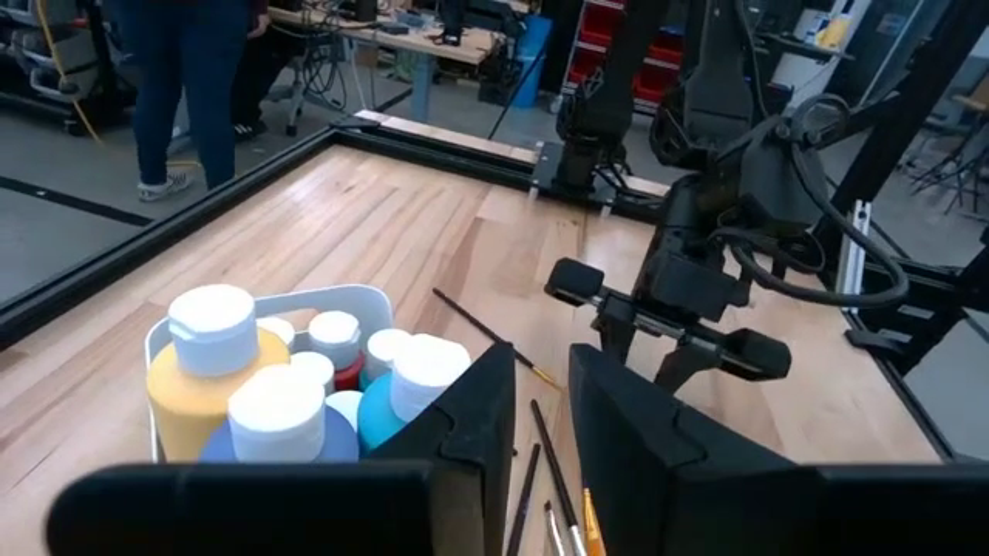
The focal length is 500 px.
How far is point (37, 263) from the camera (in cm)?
164.6
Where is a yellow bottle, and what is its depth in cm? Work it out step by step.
Position in the image: (221, 348)
Edges: (153, 414), (254, 307)
Size in the image = √((254 - 153)² + (414 - 307)²) = 147 px
Actual size ≈ 5.2 cm
Depth = focal length × actual size / size in the image = 500 × 5.2 / 147 = 17.7 cm
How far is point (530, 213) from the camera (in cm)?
68.0
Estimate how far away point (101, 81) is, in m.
2.434
